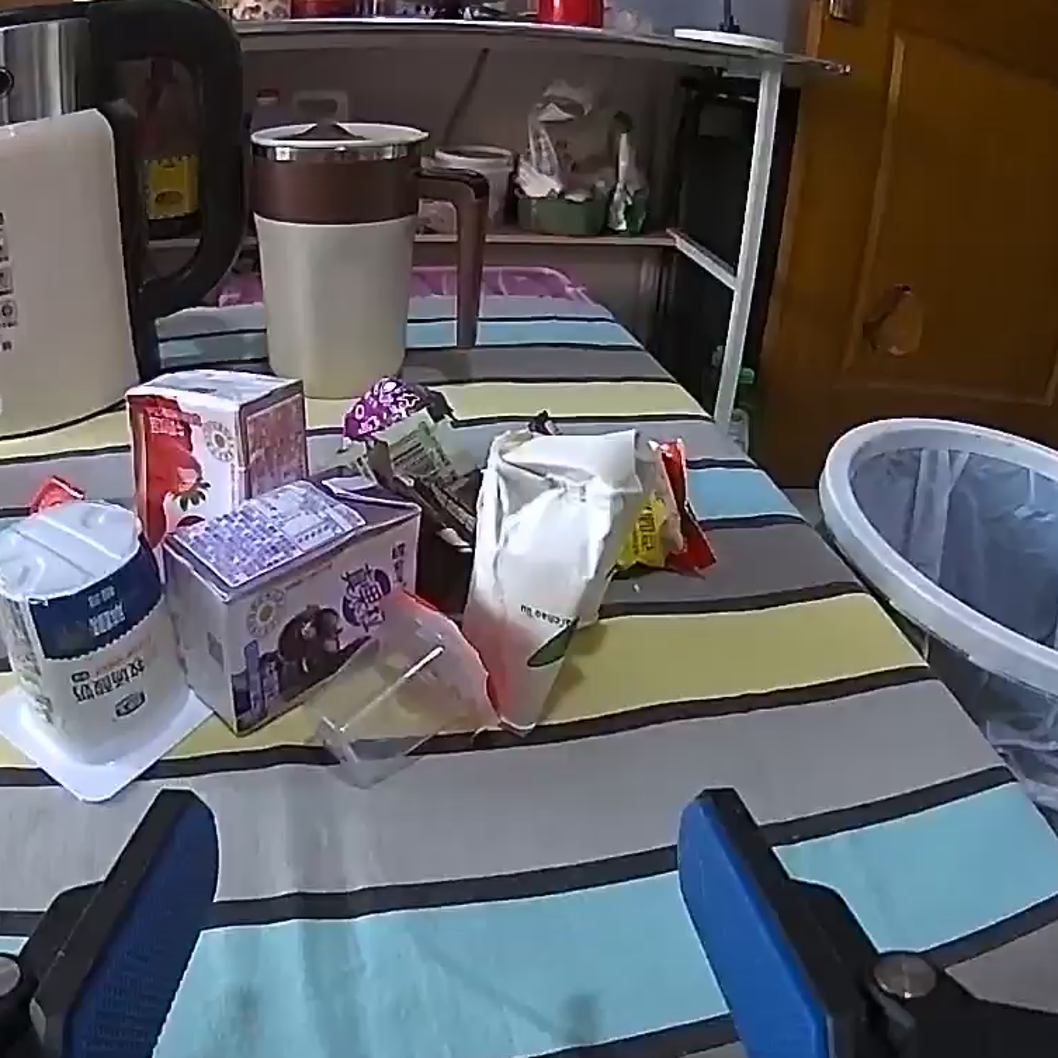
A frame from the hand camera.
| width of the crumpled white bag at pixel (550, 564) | 4 cm |
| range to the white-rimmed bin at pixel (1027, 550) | 45 cm |
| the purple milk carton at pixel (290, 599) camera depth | 24 cm |
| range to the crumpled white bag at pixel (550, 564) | 22 cm |
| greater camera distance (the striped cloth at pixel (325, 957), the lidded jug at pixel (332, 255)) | the lidded jug |
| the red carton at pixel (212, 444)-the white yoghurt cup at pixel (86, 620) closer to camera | the white yoghurt cup |
